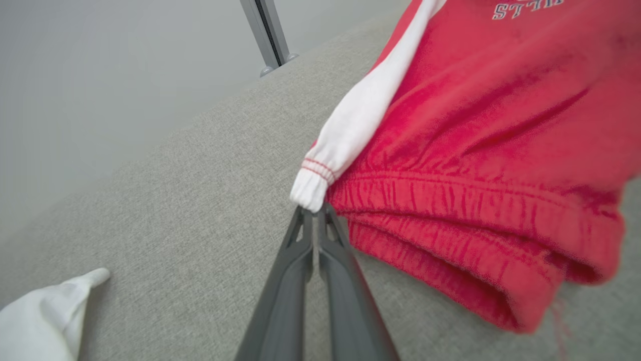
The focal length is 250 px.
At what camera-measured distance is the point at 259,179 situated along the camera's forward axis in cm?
16.3

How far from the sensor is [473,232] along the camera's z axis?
92 millimetres

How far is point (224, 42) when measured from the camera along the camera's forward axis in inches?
19.42

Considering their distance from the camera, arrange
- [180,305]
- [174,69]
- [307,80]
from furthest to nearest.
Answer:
[174,69] → [307,80] → [180,305]

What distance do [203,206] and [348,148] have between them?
0.107 metres

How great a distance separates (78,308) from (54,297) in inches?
0.50

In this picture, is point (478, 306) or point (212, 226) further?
point (212, 226)

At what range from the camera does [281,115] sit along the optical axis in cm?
20.9

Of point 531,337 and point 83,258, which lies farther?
point 83,258

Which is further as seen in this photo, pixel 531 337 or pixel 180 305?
pixel 180 305

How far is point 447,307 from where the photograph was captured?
96 mm

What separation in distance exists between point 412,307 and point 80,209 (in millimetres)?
272

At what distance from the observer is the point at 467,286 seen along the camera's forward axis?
0.304 feet

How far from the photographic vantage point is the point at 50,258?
0.174 meters

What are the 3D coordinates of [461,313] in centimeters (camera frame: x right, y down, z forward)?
(5.5, 4.7, 9.4)

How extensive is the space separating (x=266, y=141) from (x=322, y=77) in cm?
9.6

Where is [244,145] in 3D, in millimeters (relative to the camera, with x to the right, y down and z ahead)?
(-61, -37, 194)

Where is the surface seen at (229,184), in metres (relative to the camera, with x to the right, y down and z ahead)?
(-0.063, -0.005, 0.168)

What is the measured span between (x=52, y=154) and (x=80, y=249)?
1.458 feet

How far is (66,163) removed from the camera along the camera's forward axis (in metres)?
0.458

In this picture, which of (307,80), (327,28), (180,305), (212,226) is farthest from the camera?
(327,28)

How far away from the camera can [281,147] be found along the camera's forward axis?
7.05 inches

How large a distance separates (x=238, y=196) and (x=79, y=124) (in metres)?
0.502
